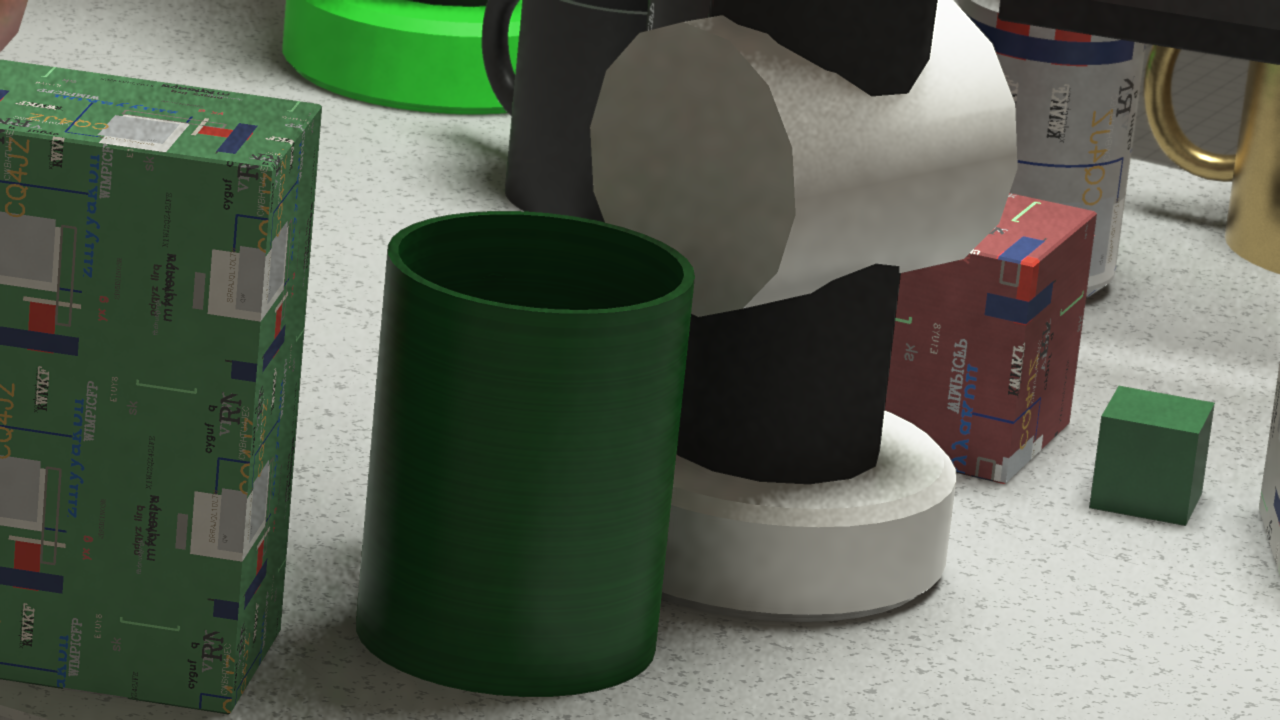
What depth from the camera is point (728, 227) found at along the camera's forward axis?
1.517 metres

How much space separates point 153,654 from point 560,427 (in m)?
0.125

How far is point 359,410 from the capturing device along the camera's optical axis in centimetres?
167.9

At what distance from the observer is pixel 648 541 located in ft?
4.880

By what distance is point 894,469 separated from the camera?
1575mm

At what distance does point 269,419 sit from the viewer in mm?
1444

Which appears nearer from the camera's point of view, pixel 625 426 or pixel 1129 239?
pixel 625 426

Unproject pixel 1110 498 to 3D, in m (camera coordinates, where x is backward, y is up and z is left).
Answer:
(-1.657, -0.042, -0.144)

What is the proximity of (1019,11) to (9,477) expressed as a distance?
45.9 cm

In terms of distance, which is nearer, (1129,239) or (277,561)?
(277,561)

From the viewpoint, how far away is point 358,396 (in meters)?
1.691

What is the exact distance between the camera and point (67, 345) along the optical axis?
1.423 m

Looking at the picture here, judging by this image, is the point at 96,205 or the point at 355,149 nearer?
the point at 96,205

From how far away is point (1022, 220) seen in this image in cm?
168.7

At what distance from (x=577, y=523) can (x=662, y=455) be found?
3.3 centimetres

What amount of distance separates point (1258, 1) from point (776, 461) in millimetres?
286

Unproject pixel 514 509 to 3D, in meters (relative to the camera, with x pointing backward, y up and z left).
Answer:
(-1.462, -0.040, 0.034)

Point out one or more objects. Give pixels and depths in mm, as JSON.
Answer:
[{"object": "block", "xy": [1151, 455], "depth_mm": 1649}]
